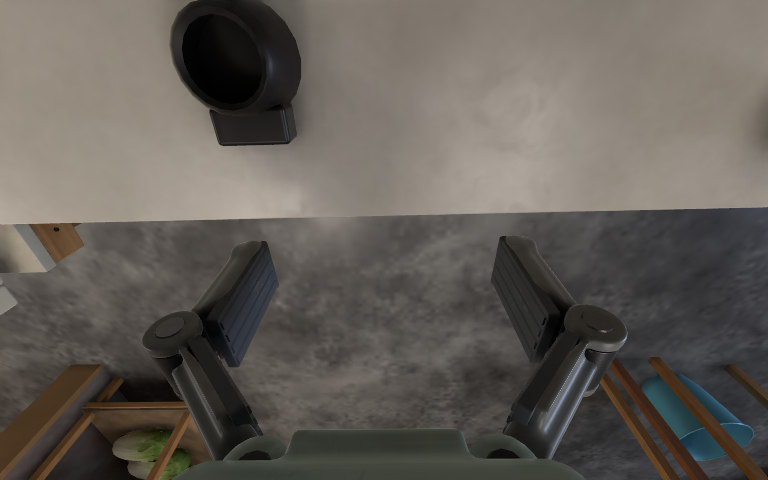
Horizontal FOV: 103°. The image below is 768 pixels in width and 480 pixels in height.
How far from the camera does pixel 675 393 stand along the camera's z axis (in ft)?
4.844

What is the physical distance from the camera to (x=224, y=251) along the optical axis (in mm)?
1300

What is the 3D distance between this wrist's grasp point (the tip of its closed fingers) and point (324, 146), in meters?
0.179

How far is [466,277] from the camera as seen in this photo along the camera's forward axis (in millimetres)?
1360

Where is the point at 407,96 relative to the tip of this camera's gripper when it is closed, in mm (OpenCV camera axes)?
(20, -129, 122)

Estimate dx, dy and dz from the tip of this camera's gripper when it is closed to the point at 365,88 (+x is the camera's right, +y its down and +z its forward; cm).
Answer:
(-1.5, -13.4, 11.9)

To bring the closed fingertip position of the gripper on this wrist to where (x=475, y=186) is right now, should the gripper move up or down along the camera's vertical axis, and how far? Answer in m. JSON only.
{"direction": "up", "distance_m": 0.060}

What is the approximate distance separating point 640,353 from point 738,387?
720mm

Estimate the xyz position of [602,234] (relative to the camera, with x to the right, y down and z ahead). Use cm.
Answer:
(87.8, -2.2, 124.4)

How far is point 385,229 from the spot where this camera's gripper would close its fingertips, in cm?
110.5

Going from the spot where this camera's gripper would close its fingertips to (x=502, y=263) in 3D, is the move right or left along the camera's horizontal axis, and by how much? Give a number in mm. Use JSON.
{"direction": "right", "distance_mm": 48}

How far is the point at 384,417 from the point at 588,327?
6.971 feet

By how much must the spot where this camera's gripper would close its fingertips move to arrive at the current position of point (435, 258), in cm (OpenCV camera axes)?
(21.8, 6.9, 117.4)

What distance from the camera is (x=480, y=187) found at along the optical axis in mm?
298

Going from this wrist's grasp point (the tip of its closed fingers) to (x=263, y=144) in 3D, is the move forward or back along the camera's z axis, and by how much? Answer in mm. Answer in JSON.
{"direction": "forward", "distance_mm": 117}

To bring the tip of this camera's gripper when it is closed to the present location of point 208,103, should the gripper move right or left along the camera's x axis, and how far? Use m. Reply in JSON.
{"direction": "left", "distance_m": 0.123}

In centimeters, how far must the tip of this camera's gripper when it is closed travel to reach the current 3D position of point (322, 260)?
121.4

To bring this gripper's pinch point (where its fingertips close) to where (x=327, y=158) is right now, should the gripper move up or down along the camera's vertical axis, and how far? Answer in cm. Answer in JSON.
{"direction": "up", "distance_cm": 8.4}

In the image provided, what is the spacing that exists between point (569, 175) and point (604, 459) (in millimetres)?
2809

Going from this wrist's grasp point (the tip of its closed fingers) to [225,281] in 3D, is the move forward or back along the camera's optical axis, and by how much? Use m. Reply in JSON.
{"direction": "back", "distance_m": 0.029}
